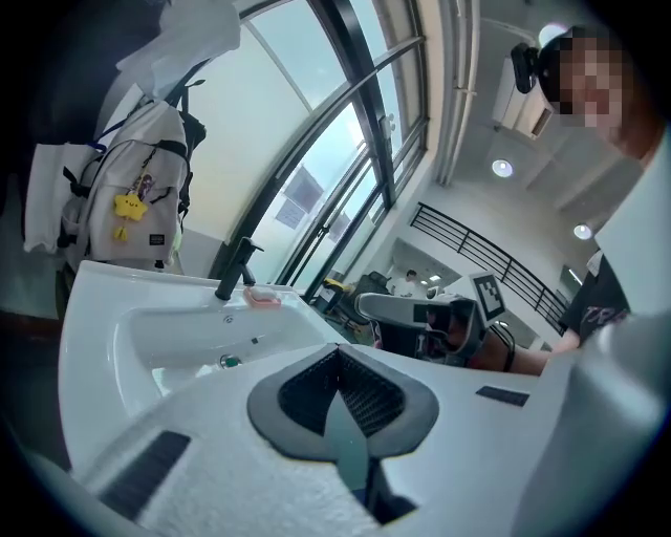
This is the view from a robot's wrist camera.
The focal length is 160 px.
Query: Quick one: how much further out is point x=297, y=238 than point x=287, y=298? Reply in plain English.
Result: Roughly 1.1 m.
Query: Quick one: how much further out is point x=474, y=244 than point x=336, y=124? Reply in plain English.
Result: Roughly 2.3 m.
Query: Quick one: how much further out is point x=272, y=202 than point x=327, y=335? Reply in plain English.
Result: Roughly 0.7 m.
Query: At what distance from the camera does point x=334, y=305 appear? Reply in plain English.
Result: The depth is 2.7 m.
